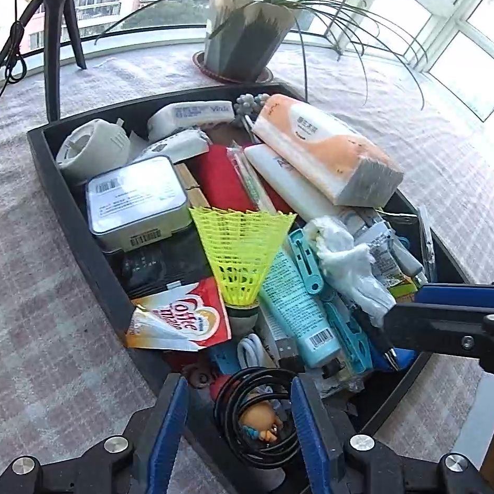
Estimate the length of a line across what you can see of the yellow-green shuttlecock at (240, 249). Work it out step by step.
Actual size ≈ 5.5 cm
Endpoints: (237, 305), (243, 212)
Size in the image = √((243 - 237)² + (305 - 212)²) = 93 px
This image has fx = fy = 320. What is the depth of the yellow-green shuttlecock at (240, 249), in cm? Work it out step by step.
Distance from the camera = focal length · actual size / size in the image = 320 · 5.5 / 93 = 18.9 cm
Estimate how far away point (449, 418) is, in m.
0.27
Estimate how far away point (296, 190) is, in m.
0.24
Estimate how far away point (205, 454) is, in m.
0.16
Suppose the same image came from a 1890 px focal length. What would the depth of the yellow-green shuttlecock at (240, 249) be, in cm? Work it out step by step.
Distance from the camera = focal length · actual size / size in the image = 1890 · 5.5 / 93 = 111.8 cm
